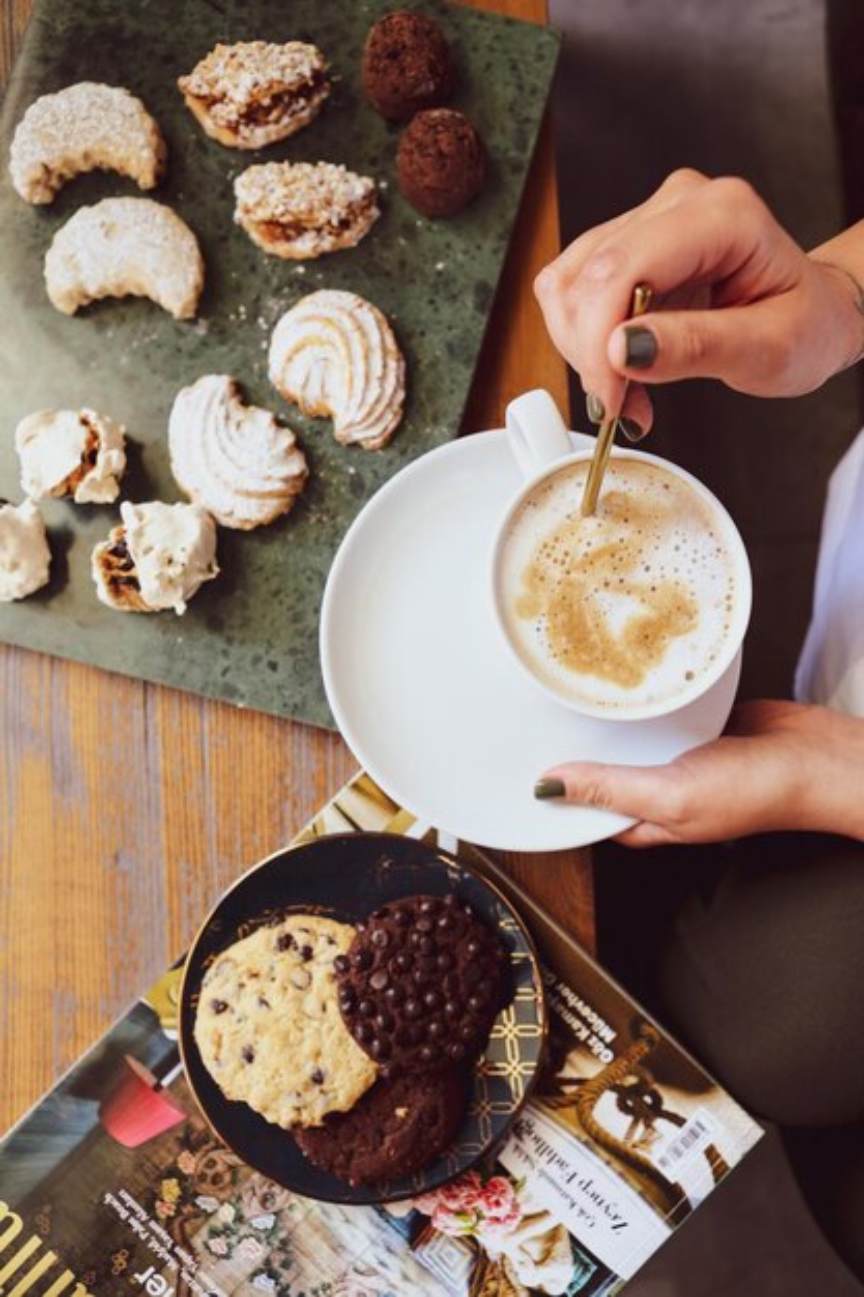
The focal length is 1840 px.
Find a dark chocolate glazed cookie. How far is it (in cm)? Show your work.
Position in the image: (421, 983)
Edge pixels: (384, 1074), (458, 898)
Span in the image = √((458 − 384)² + (1074 − 898)²) = 191 px
Real span ≈ 7.6 cm
Depth = focal length × real span ÷ span in the image = 1840 × 7.6 ÷ 191 = 73.2 cm
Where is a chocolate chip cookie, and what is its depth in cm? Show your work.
Position in the image: (282, 1024)
Edge pixels: (270, 927), (297, 1123)
Span in the image = √((297 − 270)² + (1123 − 927)²) = 198 px
Real span ≈ 7.9 cm
Depth = focal length × real span ÷ span in the image = 1840 × 7.9 ÷ 198 = 73.4 cm
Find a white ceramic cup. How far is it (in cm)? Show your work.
Position in the image: (543, 465)
Edge pixels: (514, 402), (697, 697)
Span in the image = √((697 − 514)² + (697 − 402)²) = 347 px
Real span ≈ 13.1 cm
Depth = focal length × real span ÷ span in the image = 1840 × 13.1 ÷ 347 = 69.5 cm
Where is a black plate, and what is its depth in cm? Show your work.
Position in the image: (351, 900)
Edge pixels: (313, 842), (434, 1186)
Span in the image = √((434 − 313)² + (1186 − 842)²) = 365 px
Real span ≈ 14.6 cm
Depth = focal length × real span ÷ span in the image = 1840 × 14.6 ÷ 365 = 73.6 cm
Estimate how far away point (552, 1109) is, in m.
0.746
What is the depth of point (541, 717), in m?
0.740
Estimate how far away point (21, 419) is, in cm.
77.2
